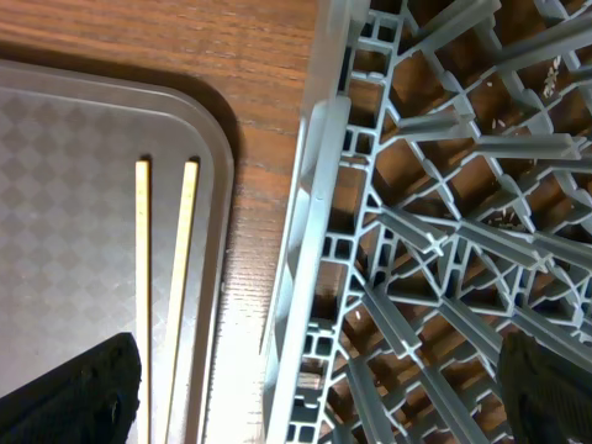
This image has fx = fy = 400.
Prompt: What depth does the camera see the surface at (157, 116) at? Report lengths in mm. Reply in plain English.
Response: From the lens, the surface at (157, 116) is about 246 mm away.

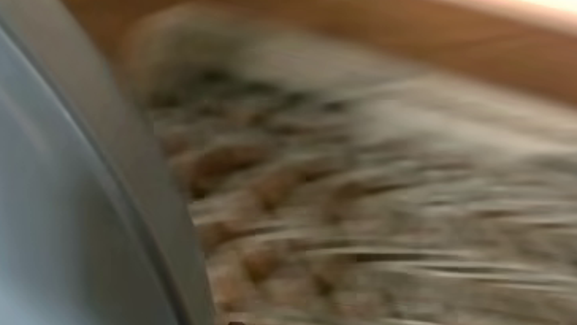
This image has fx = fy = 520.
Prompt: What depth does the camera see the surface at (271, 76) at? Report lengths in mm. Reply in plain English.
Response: From the lens, the surface at (271, 76) is about 408 mm away.

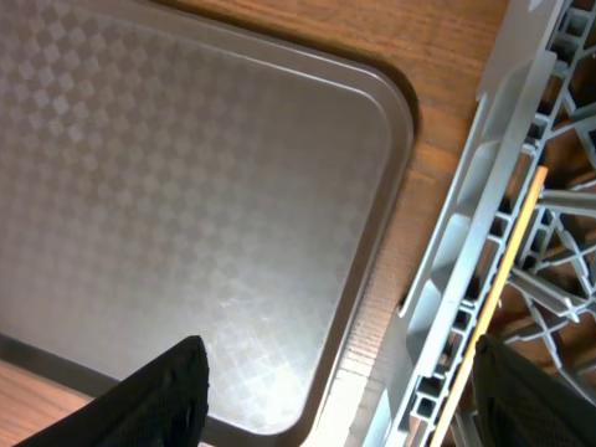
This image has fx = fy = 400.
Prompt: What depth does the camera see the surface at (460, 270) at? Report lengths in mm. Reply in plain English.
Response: From the lens, the surface at (460, 270) is about 181 mm away.

